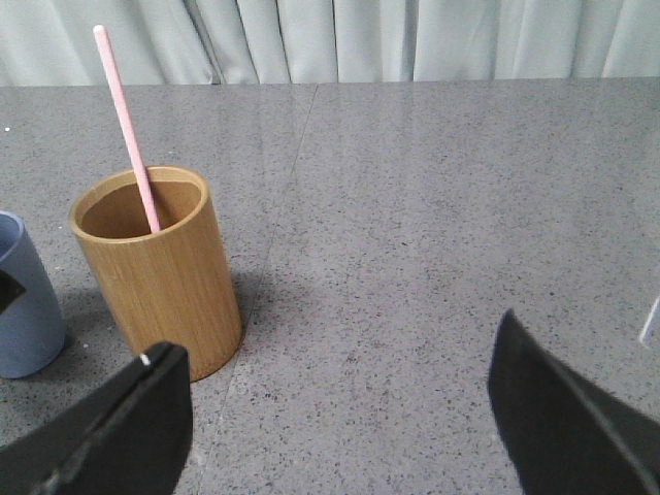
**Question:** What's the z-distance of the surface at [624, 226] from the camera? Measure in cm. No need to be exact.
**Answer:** approximately 46 cm

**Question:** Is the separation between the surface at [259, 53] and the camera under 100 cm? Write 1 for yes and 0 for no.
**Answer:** 1

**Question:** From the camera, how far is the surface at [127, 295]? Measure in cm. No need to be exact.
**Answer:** approximately 30 cm

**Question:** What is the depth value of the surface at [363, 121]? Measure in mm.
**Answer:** approximately 650 mm

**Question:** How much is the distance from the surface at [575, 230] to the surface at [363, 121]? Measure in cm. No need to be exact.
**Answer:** approximately 30 cm

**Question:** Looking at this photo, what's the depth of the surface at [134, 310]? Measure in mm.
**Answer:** approximately 313 mm

